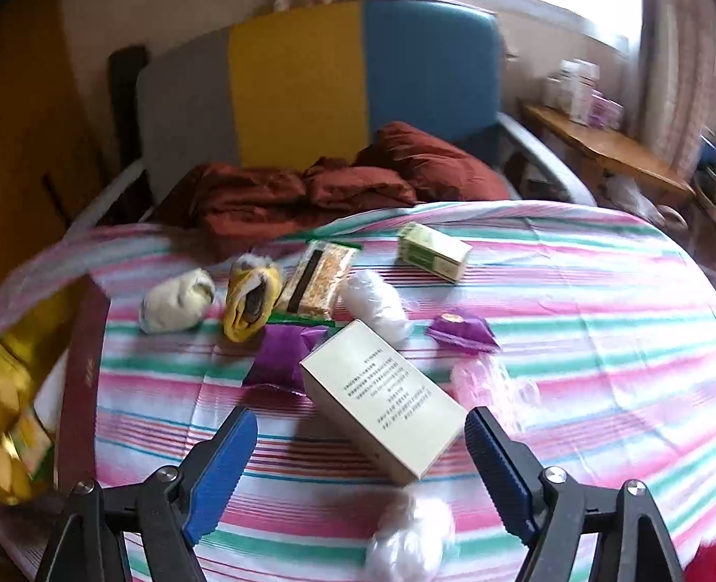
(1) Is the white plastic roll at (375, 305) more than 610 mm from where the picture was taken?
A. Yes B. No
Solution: B
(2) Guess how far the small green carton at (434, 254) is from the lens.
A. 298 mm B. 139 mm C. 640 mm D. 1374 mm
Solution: A
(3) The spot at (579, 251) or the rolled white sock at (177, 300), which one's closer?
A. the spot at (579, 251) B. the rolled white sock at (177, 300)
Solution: B
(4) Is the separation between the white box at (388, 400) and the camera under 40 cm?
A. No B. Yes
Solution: B
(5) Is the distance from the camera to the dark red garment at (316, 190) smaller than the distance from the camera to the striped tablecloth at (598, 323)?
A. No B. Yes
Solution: A
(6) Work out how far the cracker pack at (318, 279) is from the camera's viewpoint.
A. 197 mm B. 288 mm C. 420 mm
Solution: B
